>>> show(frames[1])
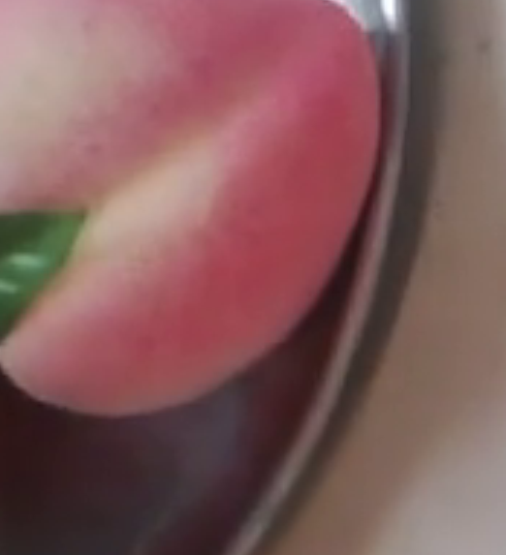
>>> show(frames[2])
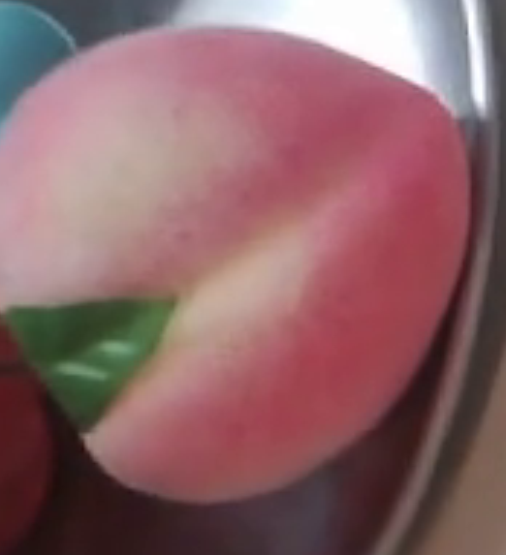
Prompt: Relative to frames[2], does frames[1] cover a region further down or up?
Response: down

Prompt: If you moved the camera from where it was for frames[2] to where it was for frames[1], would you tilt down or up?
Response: down

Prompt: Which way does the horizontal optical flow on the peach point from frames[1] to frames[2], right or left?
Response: right

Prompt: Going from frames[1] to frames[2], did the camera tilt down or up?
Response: up

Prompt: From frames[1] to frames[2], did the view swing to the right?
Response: no

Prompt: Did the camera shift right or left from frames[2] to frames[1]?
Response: right

